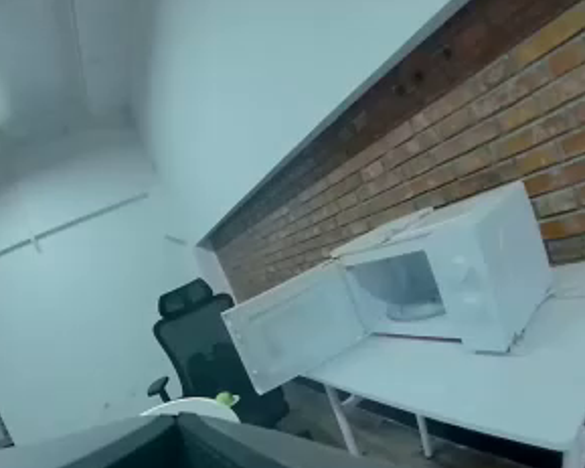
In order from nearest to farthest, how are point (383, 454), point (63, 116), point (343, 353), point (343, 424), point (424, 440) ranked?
point (343, 353) < point (343, 424) < point (424, 440) < point (383, 454) < point (63, 116)

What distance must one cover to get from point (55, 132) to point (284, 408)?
323.5cm

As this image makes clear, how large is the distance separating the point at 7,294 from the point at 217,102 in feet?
8.527

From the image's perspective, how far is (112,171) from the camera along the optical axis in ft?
8.881

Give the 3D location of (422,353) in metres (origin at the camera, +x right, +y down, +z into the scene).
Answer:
(0.291, 0.247, 0.655)

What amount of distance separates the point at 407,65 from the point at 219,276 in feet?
8.144

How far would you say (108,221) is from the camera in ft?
8.548

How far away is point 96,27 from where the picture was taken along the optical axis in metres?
1.691

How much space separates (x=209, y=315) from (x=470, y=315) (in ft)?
4.781

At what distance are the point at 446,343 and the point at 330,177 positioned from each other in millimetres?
882

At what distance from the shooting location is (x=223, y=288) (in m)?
2.948

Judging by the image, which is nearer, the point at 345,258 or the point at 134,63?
the point at 345,258

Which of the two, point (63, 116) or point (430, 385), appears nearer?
point (430, 385)

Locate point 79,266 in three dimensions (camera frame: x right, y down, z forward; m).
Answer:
(-1.974, 0.282, 2.395)

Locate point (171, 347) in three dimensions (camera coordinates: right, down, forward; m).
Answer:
(-0.687, 0.673, 1.620)

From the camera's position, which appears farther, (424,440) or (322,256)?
(322,256)

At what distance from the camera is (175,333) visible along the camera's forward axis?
1.659 m

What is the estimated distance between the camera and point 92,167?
2.612 meters

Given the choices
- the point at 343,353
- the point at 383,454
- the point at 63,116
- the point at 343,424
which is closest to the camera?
the point at 343,353

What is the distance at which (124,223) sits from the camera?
2.682 m

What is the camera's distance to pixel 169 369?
2.638 metres

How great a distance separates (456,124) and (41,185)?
322.5cm

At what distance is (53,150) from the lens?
7.990ft
